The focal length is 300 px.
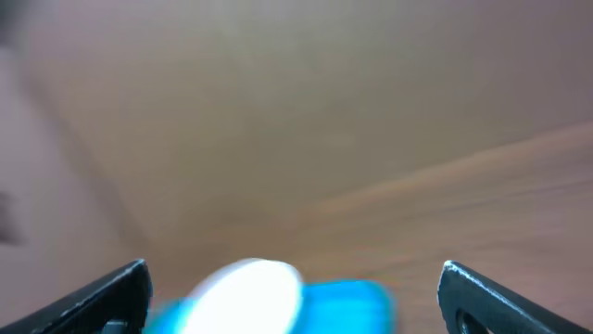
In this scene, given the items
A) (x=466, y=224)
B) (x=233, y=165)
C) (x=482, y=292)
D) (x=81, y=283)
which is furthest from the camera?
(x=81, y=283)

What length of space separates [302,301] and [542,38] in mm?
529

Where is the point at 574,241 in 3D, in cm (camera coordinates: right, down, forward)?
(28.6, 7.7, 30.4)

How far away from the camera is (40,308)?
0.81 metres

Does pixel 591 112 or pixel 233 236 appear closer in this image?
pixel 591 112

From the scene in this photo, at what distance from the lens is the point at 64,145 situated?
91.1cm

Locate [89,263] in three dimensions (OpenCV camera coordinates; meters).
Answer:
(-0.640, 0.304, 0.932)

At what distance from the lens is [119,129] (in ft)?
2.74

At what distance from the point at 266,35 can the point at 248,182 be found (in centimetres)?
35.0

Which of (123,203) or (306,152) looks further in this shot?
(123,203)

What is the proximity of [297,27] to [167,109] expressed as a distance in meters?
0.39

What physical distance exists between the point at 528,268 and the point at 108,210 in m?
1.12

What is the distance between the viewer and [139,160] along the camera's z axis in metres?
0.87

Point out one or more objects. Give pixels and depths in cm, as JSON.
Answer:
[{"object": "white plate", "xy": [246, 292], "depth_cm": 47.4}, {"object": "blue tray", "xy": [347, 301], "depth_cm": 37.9}]

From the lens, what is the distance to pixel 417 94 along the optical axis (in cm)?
54.5

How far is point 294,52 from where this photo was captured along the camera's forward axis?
0.58 m

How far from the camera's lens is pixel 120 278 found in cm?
7.9

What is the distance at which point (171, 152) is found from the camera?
2.654 ft
